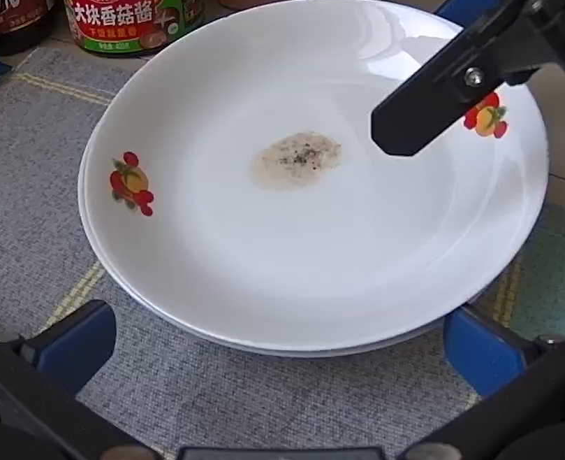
the spot at (362, 224) depth value = 19.5 cm
distance from camera to the spot at (111, 238) = 15.7 cm
the spot at (373, 218) z-depth = 19.7 cm
the spot at (523, 142) depth value = 17.2 cm
depth reading for the spot at (390, 405) = 17.5 cm
distance from camera to the spot at (141, 100) = 19.7 cm
